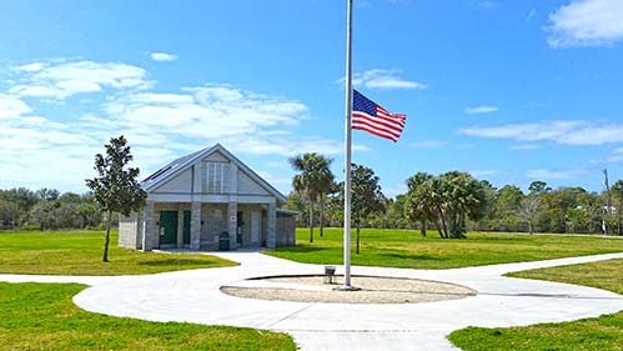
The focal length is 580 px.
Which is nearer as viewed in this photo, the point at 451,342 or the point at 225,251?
the point at 451,342

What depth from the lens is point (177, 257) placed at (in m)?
24.8

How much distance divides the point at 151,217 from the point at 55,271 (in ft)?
34.9

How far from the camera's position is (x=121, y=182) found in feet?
75.4

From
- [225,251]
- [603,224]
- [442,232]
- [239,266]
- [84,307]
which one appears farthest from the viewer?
[603,224]

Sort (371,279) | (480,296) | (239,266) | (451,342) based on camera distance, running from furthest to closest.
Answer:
(239,266), (371,279), (480,296), (451,342)

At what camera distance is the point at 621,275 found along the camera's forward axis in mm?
19853

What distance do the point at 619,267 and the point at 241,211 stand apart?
19.1 metres

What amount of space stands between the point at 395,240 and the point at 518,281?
30.9 m

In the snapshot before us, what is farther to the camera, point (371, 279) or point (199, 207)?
point (199, 207)

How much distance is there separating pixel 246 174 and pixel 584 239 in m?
40.9

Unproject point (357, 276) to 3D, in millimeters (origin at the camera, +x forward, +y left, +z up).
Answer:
(18252, -1452, -3175)

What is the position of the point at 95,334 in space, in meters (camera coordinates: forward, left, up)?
(8.84, 3.27, -2.40)

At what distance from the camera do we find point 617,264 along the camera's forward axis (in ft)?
81.7

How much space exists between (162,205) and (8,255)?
7887 millimetres

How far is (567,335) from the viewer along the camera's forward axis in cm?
908

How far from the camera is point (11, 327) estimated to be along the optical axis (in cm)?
932

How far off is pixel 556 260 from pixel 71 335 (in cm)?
2320

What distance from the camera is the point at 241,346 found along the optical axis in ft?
26.3

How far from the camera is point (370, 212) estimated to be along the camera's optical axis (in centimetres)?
2881

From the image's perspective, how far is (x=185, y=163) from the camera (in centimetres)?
2984

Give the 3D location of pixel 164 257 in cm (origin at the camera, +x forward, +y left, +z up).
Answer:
(2476, 628, -351)

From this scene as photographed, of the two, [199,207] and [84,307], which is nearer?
[84,307]
